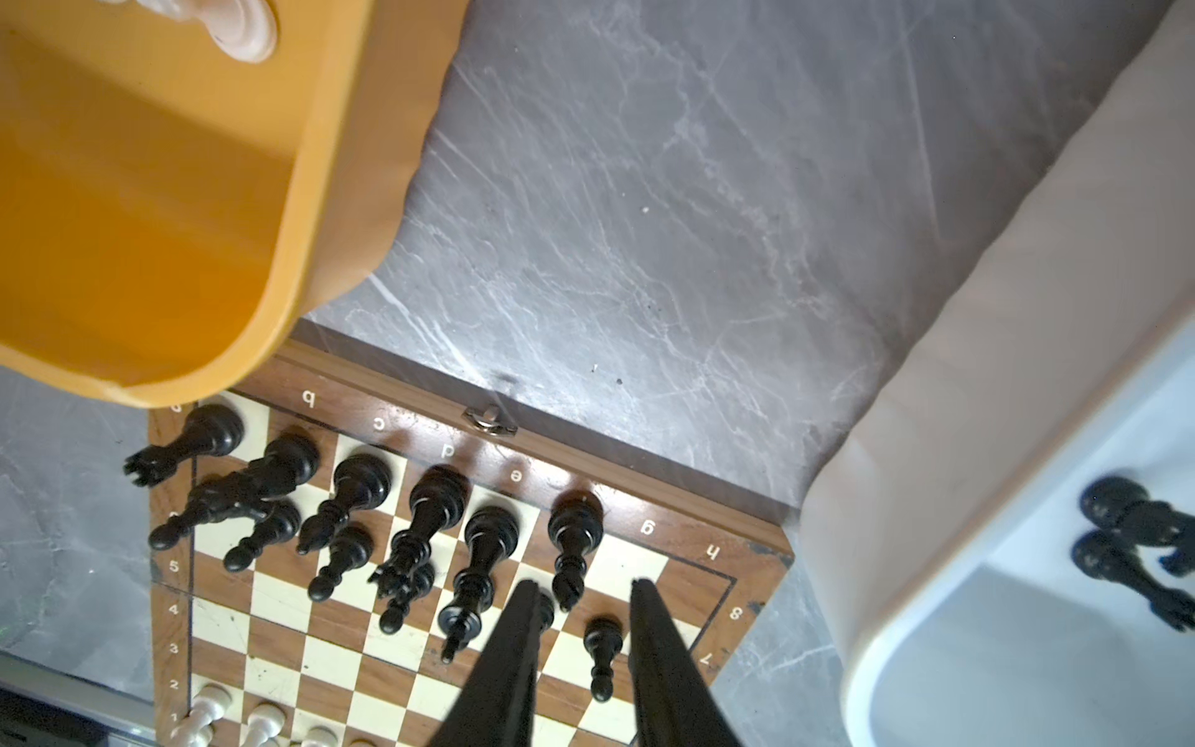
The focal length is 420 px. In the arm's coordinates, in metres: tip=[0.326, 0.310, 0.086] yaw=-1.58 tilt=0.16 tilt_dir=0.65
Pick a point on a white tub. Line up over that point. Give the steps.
White tub: at (971, 388)
Going straight down, the gripper lands at: (597, 439)
Error right in the image ≈ 0.096 m
Error up in the image ≈ 0.038 m
Image right, in the arm's axes = (cos(yaw), sin(yaw)) = (cos(-1.58), sin(-1.58)) = (-0.009, -1.000)
Image up, in the arm's axes = (-sin(yaw), cos(yaw)) = (1.000, -0.009)
Move = error right × image right + error up × image up = 0.096 × (-0.009, -1.000) + 0.038 × (1.000, -0.009) = (0.037, -0.096) m
Goal = tip + move = (0.326, 0.310) + (0.037, -0.096) = (0.363, 0.214) m
Length of the move = √(0.037² + (-0.096)²) = 0.103 m
Already lined up (within 0.02 m)? 0.103 ≥ 0.02, so no
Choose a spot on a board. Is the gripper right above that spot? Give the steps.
Board: at (361, 653)
Going straight down, the gripper lands at: (597, 439)
Error right in the image ≈ -0.103 m
Error up in the image ≈ -0.098 m
Image right, in the arm's axes = (cos(yaw), sin(yaw)) = (cos(-1.58), sin(-1.58)) = (-0.009, -1.000)
Image up, in the arm's axes = (-sin(yaw), cos(yaw)) = (1.000, -0.009)
Move = error right × image right + error up × image up = -0.103 × (-0.009, -1.000) + (-0.098) × (1.000, -0.009) = (-0.097, 0.104) m
Goal = tip + move = (0.326, 0.310) + (-0.097, 0.104) = (0.229, 0.414) m
Length of the move = √((-0.097)² + 0.104²) = 0.142 m
Lined up (within 0.02 m)? 0.142 ≥ 0.02, so no
